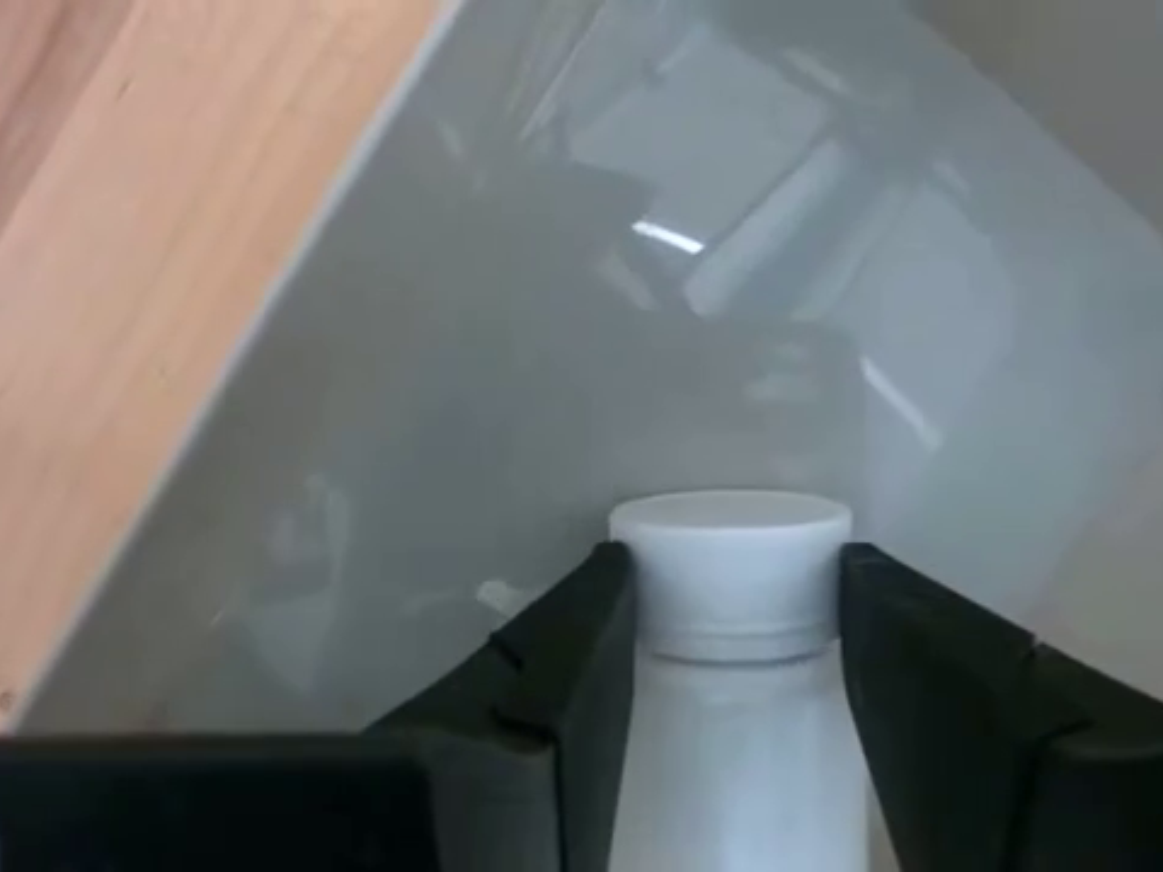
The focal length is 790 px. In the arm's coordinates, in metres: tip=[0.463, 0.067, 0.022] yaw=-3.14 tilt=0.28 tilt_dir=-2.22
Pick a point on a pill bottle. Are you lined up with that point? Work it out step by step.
Pill bottle: at (730, 582)
Going straight down, the gripper lands at: (731, 571)
Offset right in the image ~ -0.003 m
Offset up in the image ~ 0.003 m
Image right, in the arm's axes = (cos(yaw), sin(yaw)) = (cos(-3.14), sin(-3.14)) = (-1.000, -0.002)
Image up, in the arm's axes = (-sin(yaw), cos(yaw)) = (0.002, -1.000)
Move = offset right * image right + offset up * image up = -0.003 * (-1.000, -0.002) + 0.003 * (0.002, -1.000) = (0.003, -0.003) m
Goal = tip + move = (0.463, 0.067) + (0.003, -0.003) = (0.466, 0.064) m
Distance to move = sqrt(0.003**2 + (-0.003)**2) = 0.004 m
Lined up (within 0.02 m)? 0.004 < 0.02, so yes
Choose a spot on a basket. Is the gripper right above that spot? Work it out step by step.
Basket: at (362, 437)
Going straight down, the gripper lands at: (731, 571)
Offset right in the image ~ -0.053 m
Offset up in the image ~ 0.017 m
Image right, in the arm's axes = (cos(yaw), sin(yaw)) = (cos(-3.14), sin(-3.14)) = (-1.000, -0.002)
Image up, in the arm's axes = (-sin(yaw), cos(yaw)) = (0.002, -1.000)
Move = offset right * image right + offset up * image up = -0.053 * (-1.000, -0.002) + 0.017 * (0.002, -1.000) = (0.053, -0.017) m
Goal = tip + move = (0.463, 0.067) + (0.053, -0.017) = (0.516, 0.050) m
Distance to move = sqrt(0.053**2 + (-0.017)**2) = 0.056 m
Lined up (within 0.02 m)? 0.056 >= 0.02, so no
